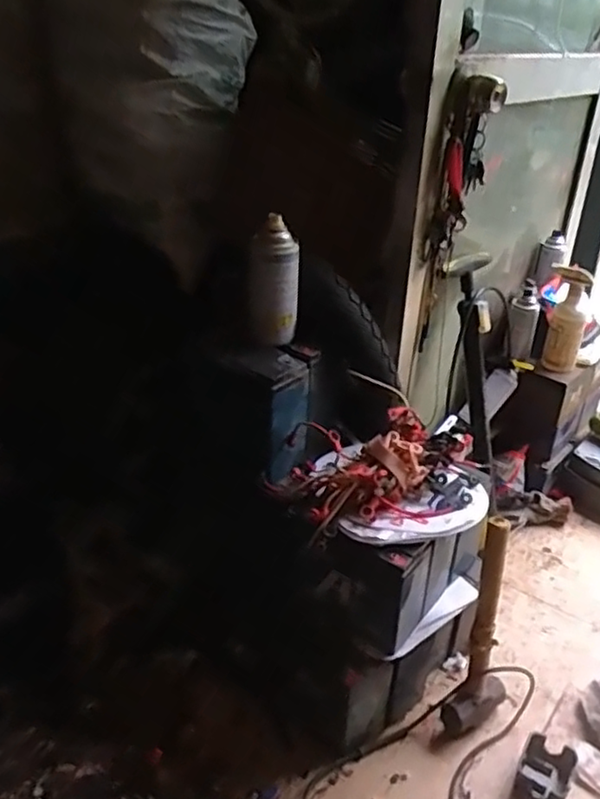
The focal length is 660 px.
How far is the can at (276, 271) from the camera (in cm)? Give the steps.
Opposite edges: (275, 213), (270, 346)
True size across the line of sight ≈ 18.4 cm
Size in pixels = sqrt((275 - 270)^2 + (346 - 213)^2) = 133 px
Depth = focal length * true size / size in pixels = 660 * 18.4 / 133 = 91.3 cm
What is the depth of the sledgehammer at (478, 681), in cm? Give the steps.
Opposite edges: (508, 521), (454, 739)
True size across the line of sight ≈ 32.6 cm
Size in pixels = sqrt((508 - 454)^2 + (739 - 521)^2) = 225 px
Depth = focal length * true size / size in pixels = 660 * 32.6 / 225 = 95.6 cm
